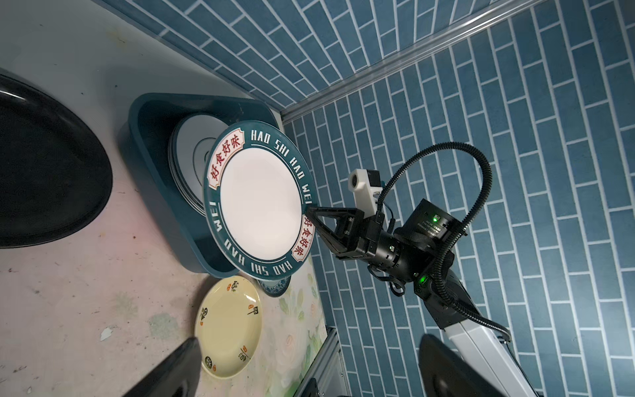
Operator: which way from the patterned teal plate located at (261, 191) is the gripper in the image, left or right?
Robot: Right.
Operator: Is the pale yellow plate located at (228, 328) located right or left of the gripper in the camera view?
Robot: Left.
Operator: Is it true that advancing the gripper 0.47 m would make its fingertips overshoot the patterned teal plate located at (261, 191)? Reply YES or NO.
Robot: YES.
